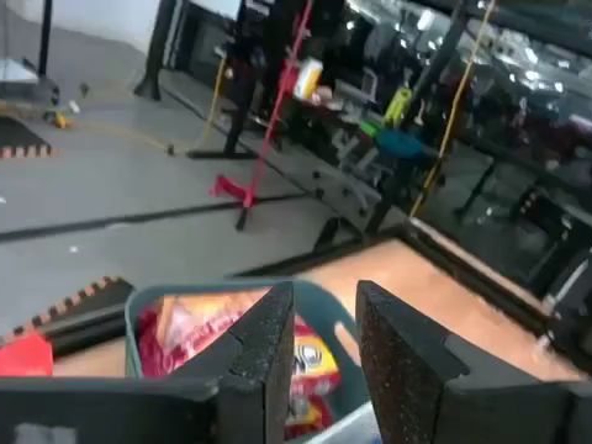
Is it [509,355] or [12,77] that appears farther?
[12,77]

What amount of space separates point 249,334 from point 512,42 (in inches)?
137.23

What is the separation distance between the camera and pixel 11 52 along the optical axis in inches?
118.72

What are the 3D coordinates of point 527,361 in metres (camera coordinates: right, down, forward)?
(0.351, 0.213, 0.608)

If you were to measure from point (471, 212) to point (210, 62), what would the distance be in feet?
9.437

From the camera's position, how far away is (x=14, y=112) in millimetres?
2561

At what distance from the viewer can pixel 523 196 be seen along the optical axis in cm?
305.2

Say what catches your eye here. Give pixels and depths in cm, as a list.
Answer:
- teal bin (210, 294): 33.3 cm

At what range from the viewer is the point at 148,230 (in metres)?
2.062

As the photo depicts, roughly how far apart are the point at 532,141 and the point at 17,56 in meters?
3.953

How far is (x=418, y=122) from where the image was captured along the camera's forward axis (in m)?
2.540

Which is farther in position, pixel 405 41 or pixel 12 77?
pixel 405 41

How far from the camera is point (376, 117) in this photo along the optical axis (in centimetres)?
238.6

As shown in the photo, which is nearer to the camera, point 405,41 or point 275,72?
point 275,72

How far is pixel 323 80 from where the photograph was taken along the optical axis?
8.275ft

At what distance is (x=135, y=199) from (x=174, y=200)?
24.2cm

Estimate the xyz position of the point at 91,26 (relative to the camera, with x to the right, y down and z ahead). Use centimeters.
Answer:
(-210.1, -200.8, 403.7)

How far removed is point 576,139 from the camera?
282.8cm
